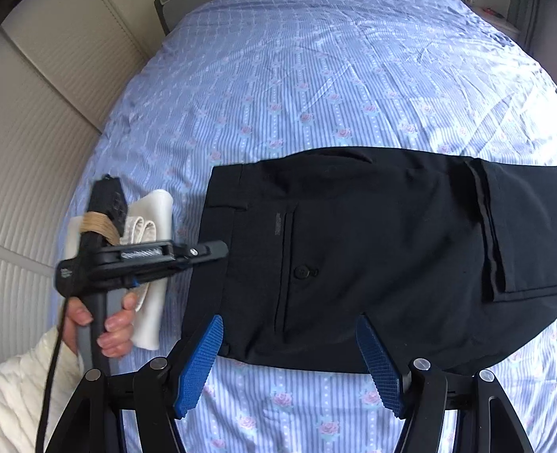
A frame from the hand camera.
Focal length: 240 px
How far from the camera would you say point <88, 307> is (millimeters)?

The camera is 166 millimeters from point <88, 307>.

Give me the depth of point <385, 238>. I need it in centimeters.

Somewhere near 25.5 centimeters.

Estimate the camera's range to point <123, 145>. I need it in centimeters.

It's roughly 52.4 centimeters from the lens.

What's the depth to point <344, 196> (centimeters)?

Estimated at 28.6 centimeters.

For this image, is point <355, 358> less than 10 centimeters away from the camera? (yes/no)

No

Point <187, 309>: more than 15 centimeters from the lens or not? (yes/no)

Yes

